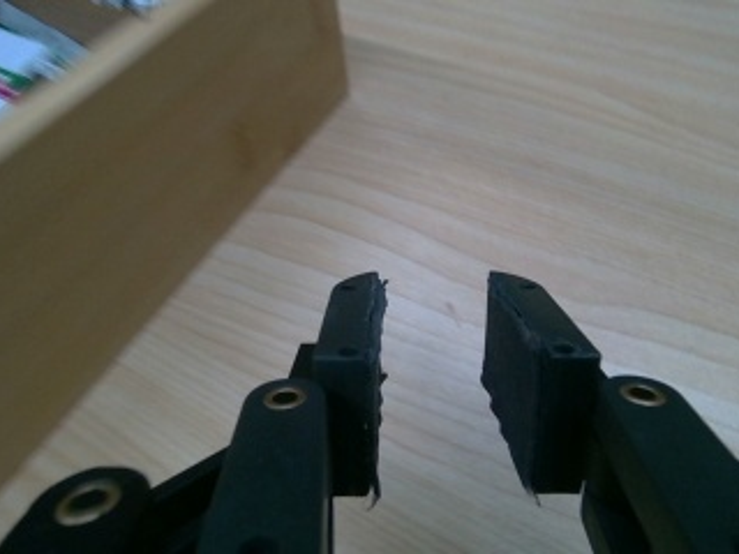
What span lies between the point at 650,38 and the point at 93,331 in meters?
0.27

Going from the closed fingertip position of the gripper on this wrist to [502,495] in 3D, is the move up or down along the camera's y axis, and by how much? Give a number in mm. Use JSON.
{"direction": "down", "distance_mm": 52}

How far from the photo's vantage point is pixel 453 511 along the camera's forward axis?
13.2cm

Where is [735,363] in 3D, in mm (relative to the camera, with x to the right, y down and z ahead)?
(111, 26, 147)

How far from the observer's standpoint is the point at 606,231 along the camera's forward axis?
0.585 feet

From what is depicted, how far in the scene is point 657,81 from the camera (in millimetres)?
223

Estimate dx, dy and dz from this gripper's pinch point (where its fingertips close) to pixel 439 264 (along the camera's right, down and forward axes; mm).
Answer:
(11, -11, 65)

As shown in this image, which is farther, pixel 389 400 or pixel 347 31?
pixel 347 31

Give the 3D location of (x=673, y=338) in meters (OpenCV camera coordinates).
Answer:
(0.096, 0.019, 0.153)

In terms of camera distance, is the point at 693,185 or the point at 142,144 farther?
the point at 693,185

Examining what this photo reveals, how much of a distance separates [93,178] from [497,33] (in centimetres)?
20.9

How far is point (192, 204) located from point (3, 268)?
0.197 feet

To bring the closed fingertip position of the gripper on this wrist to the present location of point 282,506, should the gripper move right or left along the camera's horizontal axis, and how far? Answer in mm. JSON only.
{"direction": "left", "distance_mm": 23}

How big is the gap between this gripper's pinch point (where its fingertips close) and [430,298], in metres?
0.06

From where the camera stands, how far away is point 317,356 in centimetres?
7.4

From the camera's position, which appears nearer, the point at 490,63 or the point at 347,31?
the point at 490,63

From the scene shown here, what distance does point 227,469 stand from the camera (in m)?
0.06

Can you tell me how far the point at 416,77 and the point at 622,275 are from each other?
0.14 meters

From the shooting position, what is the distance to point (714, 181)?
0.19m

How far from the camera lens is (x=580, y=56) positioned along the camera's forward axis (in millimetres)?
237

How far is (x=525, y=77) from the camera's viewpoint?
23.2 centimetres

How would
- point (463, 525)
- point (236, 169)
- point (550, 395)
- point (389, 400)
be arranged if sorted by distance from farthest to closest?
point (236, 169)
point (389, 400)
point (463, 525)
point (550, 395)

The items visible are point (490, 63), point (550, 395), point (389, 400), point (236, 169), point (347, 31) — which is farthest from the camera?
point (347, 31)

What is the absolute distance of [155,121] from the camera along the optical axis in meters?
0.14

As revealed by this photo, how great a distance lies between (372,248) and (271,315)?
4.3cm

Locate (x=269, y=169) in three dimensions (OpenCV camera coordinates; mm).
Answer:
(-40, -43, 201)

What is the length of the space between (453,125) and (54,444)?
0.608 ft
